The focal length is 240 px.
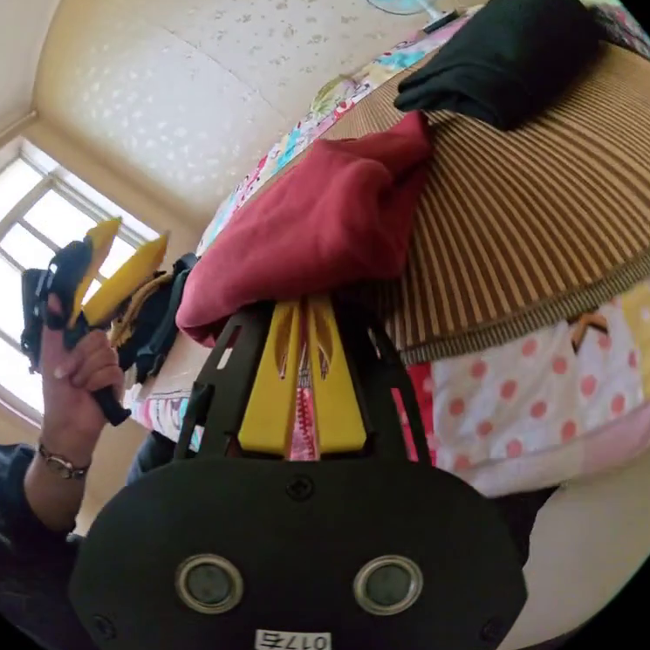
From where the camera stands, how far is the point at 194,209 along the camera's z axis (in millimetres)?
1848

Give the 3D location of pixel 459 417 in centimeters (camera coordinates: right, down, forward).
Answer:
(8.2, 5.7, 13.1)

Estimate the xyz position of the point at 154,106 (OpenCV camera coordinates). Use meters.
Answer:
(-1.223, -1.590, 1.018)

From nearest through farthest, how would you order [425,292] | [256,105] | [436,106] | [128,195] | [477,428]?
[477,428] < [425,292] < [436,106] < [256,105] < [128,195]

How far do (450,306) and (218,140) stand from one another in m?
1.965

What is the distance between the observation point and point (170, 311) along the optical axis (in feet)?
2.322

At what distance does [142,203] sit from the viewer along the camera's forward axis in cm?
165.6

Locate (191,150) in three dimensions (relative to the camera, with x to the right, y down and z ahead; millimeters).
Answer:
(-1015, -1341, 1375)

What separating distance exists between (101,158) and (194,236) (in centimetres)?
129.4

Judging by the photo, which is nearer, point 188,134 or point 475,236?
point 475,236

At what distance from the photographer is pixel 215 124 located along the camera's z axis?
1218mm

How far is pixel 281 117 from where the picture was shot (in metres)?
1.205

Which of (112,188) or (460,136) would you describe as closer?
(460,136)

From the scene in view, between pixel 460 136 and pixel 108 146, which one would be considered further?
pixel 108 146

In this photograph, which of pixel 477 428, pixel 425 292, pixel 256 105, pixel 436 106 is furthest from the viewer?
pixel 256 105

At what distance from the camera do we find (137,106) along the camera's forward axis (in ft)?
3.186

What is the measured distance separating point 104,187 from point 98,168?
238 mm

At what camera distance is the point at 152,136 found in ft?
4.002

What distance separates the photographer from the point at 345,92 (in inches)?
30.80

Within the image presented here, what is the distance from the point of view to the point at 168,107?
1050 millimetres

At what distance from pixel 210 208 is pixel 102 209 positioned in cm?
114.9

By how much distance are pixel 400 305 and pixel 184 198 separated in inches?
91.46

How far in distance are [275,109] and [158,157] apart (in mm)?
1097
